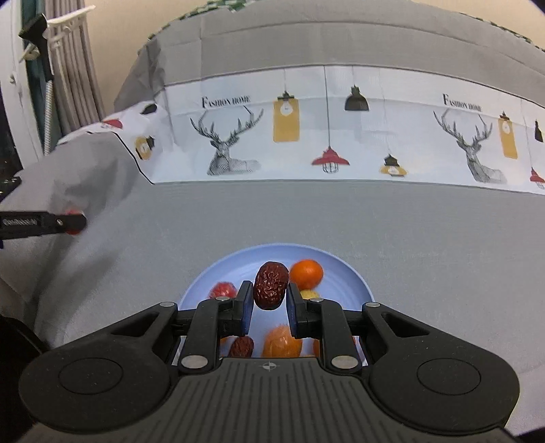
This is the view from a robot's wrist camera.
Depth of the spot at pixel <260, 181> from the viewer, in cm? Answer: ~51.9 cm.
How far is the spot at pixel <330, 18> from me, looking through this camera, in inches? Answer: ~18.5 in.
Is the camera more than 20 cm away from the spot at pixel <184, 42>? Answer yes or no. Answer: Yes.
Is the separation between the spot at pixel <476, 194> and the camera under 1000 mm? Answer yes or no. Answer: Yes.
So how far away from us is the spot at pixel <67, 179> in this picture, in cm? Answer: ~34.9 cm.
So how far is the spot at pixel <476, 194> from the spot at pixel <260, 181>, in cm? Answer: ~46.5 cm.
